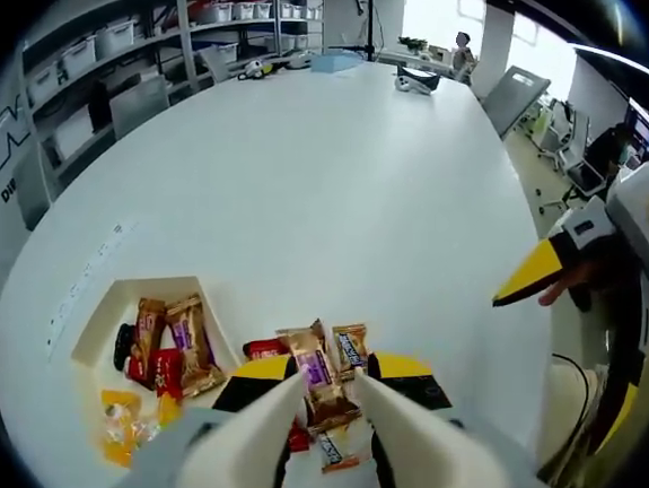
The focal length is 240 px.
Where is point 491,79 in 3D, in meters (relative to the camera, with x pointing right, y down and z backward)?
(3.148, -3.169, -2.862)

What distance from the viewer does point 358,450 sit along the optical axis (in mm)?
123

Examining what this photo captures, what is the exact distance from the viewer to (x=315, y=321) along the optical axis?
0.624 feet

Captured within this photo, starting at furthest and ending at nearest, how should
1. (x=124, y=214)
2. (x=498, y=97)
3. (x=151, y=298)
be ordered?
(x=498, y=97), (x=124, y=214), (x=151, y=298)

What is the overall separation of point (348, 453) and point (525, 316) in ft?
0.726

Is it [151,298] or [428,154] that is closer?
[151,298]

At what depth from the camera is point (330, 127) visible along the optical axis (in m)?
0.433

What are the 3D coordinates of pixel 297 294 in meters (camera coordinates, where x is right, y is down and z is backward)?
(-0.024, 0.044, -0.208)

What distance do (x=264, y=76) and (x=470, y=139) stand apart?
0.861 m

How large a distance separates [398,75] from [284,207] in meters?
0.780

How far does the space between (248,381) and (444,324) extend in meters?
0.174

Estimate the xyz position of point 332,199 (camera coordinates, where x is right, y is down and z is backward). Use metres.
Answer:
(0.010, -0.055, -0.288)

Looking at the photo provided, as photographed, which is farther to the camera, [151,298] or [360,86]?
[360,86]

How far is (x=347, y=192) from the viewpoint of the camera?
29.7 cm

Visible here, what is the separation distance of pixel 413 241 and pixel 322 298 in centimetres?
11.8

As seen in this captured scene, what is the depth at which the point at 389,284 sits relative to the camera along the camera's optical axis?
21.3 cm

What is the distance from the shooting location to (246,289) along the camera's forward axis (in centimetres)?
21.0

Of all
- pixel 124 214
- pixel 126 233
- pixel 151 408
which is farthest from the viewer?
pixel 124 214

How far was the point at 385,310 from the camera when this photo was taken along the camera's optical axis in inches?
7.76

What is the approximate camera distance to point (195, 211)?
11.04 inches

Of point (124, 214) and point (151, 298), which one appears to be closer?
point (151, 298)

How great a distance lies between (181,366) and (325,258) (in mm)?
165

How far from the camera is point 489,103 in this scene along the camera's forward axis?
66.3 cm
